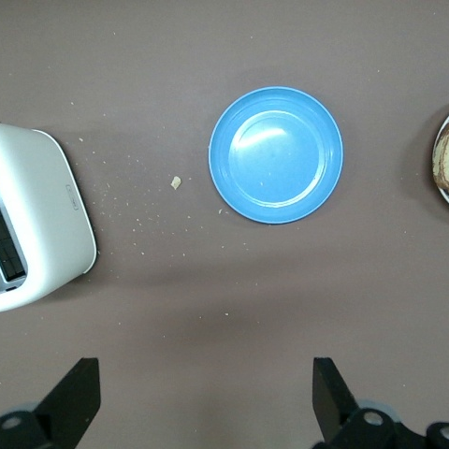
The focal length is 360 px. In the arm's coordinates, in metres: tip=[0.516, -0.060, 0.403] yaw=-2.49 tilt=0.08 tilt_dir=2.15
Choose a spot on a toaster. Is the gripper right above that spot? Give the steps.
Toaster: pixel (7, 173)
Where the gripper would land: (225, 225)
Offset right in the picture ≈ -0.237 m
Offset up in the picture ≈ 0.088 m
Picture right, in the arm's axes = (cos(yaw), sin(yaw)) = (cos(-2.49), sin(-2.49)) = (-0.795, -0.606)
Picture up, in the arm's axes = (-sin(yaw), cos(yaw)) = (0.606, -0.795)
Move = offset right * picture right + offset up * picture up = -0.237 * (-0.795, -0.606) + 0.088 * (0.606, -0.795) = (0.242, 0.074) m
Goal = tip + move = (0.516, -0.060) + (0.242, 0.074) = (0.758, 0.014) m
Distance to move = sqrt(0.242^2 + 0.074^2) = 0.253 m
Lined up (within 0.02 m)? 0.253 >= 0.02, so no
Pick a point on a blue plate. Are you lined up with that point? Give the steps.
Blue plate: pixel (276, 149)
Where the gripper would land: (225, 225)
Offset right in the picture ≈ 0.079 m
Offset up in the picture ≈ 0.116 m
Picture right, in the arm's axes = (cos(yaw), sin(yaw)) = (cos(-2.49), sin(-2.49)) = (-0.795, -0.606)
Picture up, in the arm's axes = (-sin(yaw), cos(yaw)) = (0.606, -0.795)
Move = offset right * picture right + offset up * picture up = 0.079 * (-0.795, -0.606) + 0.116 * (0.606, -0.795) = (0.007, -0.140) m
Goal = tip + move = (0.516, -0.060) + (0.007, -0.140) = (0.523, -0.200) m
Distance to move = sqrt(0.007^2 + (-0.140)^2) = 0.140 m
Lined up (within 0.02 m)? 0.140 >= 0.02, so no
